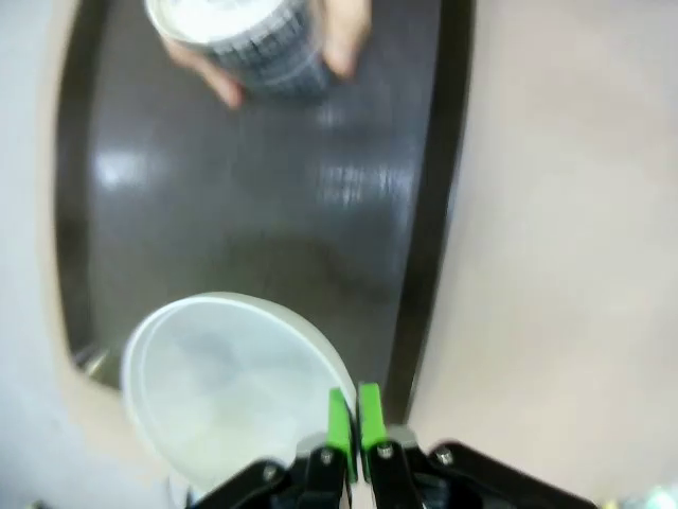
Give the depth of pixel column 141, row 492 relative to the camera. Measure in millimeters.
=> 303 mm
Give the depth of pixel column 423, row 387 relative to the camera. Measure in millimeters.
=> 273 mm
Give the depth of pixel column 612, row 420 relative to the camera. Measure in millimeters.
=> 291 mm
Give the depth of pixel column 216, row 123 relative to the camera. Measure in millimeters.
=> 223 mm
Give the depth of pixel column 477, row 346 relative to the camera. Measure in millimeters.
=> 266 mm
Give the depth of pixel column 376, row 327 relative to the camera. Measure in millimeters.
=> 258 mm
